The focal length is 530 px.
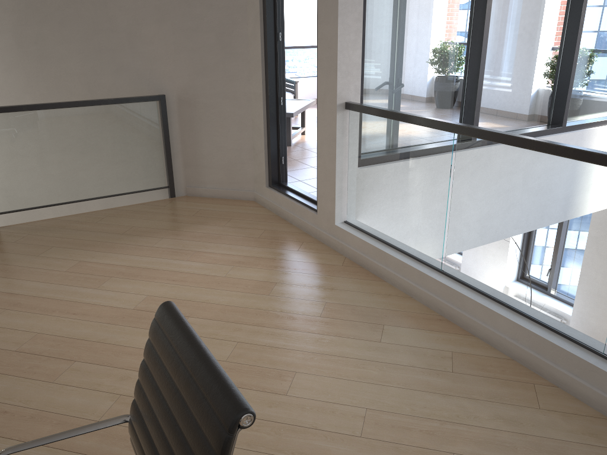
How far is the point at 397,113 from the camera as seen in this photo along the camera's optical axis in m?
3.22

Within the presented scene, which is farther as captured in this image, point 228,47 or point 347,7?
point 228,47

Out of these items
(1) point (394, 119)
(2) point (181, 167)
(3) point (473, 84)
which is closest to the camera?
(1) point (394, 119)

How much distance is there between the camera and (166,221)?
4.60 metres

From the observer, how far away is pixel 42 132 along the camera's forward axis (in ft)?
14.7

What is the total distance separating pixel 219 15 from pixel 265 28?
1.68 feet

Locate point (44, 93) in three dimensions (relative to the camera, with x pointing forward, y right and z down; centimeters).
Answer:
(530, -261, -135)

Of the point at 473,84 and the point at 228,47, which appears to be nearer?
the point at 473,84

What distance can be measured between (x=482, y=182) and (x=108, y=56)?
12.5ft

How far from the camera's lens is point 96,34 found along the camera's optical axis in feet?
16.2

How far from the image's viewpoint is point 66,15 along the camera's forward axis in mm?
4942

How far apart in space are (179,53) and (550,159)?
3538 millimetres

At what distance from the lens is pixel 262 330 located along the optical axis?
296 cm

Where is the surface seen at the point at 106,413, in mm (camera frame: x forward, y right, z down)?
(2340, -875, 827)

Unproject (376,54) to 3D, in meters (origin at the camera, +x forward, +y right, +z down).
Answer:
(3.87, 0.54, -1.27)

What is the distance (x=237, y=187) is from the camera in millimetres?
5136

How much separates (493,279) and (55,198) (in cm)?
378

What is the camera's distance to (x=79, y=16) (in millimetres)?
4918

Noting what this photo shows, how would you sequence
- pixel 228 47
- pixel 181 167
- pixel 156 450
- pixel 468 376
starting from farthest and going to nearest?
pixel 181 167 > pixel 228 47 > pixel 468 376 > pixel 156 450

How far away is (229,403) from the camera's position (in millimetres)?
926

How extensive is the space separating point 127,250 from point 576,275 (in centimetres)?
306

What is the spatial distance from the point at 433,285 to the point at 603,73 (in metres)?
3.74

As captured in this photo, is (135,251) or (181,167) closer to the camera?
(135,251)
